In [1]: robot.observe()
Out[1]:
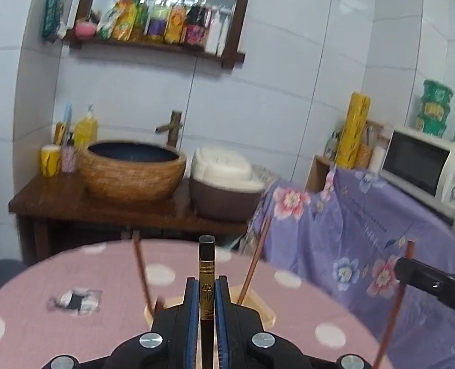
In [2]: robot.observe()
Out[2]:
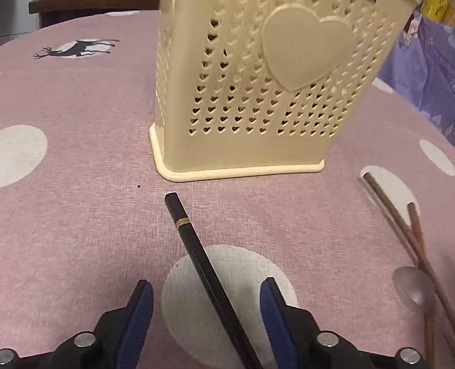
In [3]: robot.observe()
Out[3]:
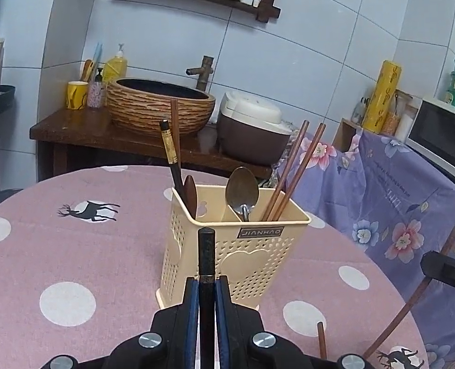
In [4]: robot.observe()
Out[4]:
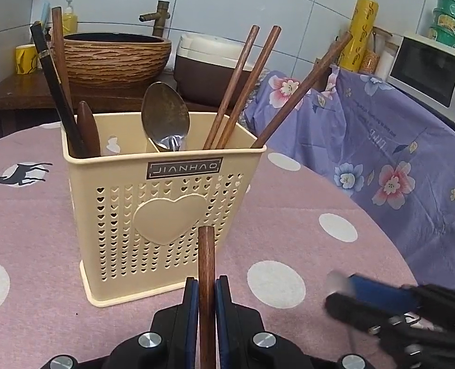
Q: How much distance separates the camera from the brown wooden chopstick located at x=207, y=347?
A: About 104mm
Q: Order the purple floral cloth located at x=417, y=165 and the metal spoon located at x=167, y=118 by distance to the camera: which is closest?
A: The metal spoon
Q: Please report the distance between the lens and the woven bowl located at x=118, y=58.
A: About 671mm
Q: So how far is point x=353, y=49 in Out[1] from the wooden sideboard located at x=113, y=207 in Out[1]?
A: About 1372mm
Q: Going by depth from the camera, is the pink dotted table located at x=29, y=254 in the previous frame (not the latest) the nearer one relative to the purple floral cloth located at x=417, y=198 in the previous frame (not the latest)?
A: Yes
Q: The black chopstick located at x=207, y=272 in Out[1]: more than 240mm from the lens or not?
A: No
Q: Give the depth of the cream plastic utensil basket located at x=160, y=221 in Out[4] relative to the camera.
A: About 198mm
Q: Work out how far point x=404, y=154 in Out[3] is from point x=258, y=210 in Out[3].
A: About 896mm
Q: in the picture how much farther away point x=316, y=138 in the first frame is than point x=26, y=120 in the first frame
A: About 644mm
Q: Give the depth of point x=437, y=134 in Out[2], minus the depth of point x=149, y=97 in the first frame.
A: -766mm
